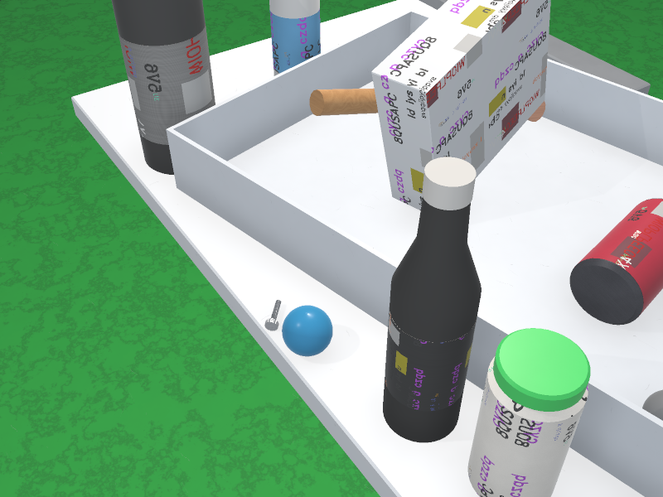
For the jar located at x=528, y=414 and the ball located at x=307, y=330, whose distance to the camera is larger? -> The ball lies farther out.
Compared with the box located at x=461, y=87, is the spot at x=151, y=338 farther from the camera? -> Yes
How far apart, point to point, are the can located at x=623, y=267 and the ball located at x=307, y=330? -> Straight line: 26.5 cm.
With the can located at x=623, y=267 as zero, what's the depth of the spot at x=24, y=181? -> 173.9 cm farther.
